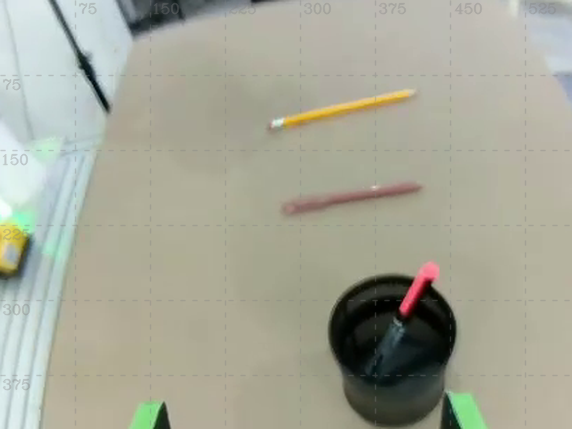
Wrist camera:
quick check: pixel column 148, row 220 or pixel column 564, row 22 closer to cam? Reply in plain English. Between pixel column 148, row 220 and pixel column 564, row 22, the one more in the foreground is pixel column 148, row 220.
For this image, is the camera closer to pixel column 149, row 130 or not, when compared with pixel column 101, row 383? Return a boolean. false
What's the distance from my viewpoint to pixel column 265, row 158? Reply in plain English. The depth at pixel column 265, row 158 is 57 cm.
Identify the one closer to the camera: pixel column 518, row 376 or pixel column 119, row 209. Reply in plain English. Of pixel column 518, row 376 and pixel column 119, row 209, the shallower in depth is pixel column 518, row 376.
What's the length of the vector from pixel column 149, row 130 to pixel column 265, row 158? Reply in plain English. The segment joining pixel column 149, row 130 and pixel column 265, row 158 has a length of 18 cm.
